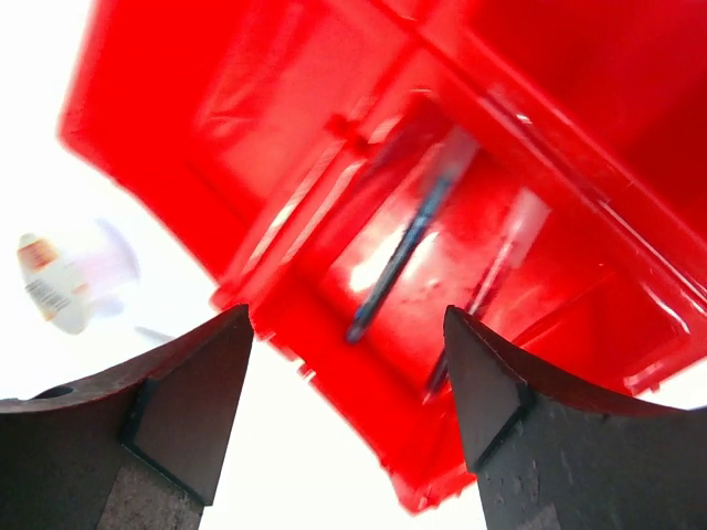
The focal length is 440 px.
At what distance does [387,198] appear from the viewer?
0.728 ft

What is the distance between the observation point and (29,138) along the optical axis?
34.0 cm

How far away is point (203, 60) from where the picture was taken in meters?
0.223

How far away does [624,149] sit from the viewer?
0.564 ft

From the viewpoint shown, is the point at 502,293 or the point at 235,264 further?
the point at 502,293

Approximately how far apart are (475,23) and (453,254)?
0.396 ft

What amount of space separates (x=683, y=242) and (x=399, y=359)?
0.548ft

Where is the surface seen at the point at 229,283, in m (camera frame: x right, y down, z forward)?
(-0.057, 0.009, 0.185)

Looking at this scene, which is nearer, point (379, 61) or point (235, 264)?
point (379, 61)

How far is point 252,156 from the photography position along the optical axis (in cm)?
25.3

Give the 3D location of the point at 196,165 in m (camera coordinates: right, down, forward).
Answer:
(-0.104, -0.060, 0.269)

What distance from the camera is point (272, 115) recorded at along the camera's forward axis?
0.239m

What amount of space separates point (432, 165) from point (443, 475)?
0.139 m

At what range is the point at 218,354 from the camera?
4.62 inches

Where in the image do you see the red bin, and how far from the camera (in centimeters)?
(331, 122), 14.3 centimeters

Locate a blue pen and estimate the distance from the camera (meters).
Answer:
(398, 260), 0.227 meters

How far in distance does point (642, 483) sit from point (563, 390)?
0.030 m

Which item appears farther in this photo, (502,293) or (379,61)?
(502,293)

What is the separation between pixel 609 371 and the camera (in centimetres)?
13.6
